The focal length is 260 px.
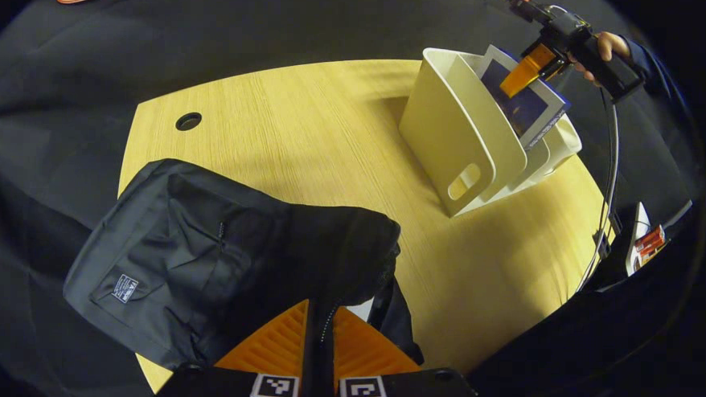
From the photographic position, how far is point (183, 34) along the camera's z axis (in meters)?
0.319

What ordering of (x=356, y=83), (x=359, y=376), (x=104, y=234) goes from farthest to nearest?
(x=356, y=83) > (x=104, y=234) > (x=359, y=376)

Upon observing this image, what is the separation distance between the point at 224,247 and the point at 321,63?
1.812ft

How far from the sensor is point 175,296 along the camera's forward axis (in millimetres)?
225

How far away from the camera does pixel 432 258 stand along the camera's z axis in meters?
0.368

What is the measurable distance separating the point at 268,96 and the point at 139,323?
51.8cm

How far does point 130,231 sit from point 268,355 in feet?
0.966

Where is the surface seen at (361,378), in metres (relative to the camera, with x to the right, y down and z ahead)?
(0.006, 0.069, 0.067)

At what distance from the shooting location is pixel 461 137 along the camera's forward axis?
1.092 ft

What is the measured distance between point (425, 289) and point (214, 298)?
0.931 feet

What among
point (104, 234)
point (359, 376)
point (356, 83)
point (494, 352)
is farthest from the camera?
point (356, 83)

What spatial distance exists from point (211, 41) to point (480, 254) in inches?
26.79

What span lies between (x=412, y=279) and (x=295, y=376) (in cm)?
30.2

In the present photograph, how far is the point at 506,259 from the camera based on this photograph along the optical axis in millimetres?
389

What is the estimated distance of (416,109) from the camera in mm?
414

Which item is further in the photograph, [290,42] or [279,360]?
[290,42]

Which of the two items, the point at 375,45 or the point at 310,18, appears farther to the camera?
the point at 375,45

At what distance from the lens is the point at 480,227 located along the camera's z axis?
0.409 m

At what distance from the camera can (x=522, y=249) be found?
0.404 meters

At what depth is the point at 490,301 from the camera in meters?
0.347

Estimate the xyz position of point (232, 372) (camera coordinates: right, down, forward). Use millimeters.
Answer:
(-38, 68, 61)

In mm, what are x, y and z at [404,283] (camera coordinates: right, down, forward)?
(75, 134, 342)
